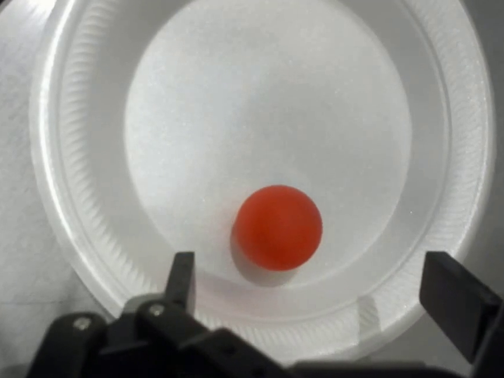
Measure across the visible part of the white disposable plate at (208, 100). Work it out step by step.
Physical span ~ 21.5 cm
Edges: (38, 180), (490, 180)
Apparent span = 490 - 38 = 452 px
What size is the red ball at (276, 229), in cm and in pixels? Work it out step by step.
Physical span ~ 3.9 cm
Edges: (248, 258), (309, 197)
Apparent span = sqrt((309 - 248)**2 + (258 - 197)**2) = 86 px
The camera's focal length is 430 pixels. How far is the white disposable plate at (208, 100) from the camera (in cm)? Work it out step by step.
Depth = focal length * physical span / apparent span = 430 * 21.5 / 452 = 20.5 cm
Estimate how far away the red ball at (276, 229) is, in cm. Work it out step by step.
Depth = focal length * physical span / apparent span = 430 * 3.9 / 86 = 19.5 cm
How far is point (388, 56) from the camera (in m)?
0.23
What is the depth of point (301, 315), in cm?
21.7
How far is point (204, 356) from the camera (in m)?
0.09
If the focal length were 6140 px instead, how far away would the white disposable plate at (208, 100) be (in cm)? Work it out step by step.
Depth = focal length * physical span / apparent span = 6140 * 21.5 / 452 = 292.1 cm
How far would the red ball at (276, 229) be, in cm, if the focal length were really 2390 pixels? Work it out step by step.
Depth = focal length * physical span / apparent span = 2390 * 3.9 / 86 = 108.4 cm
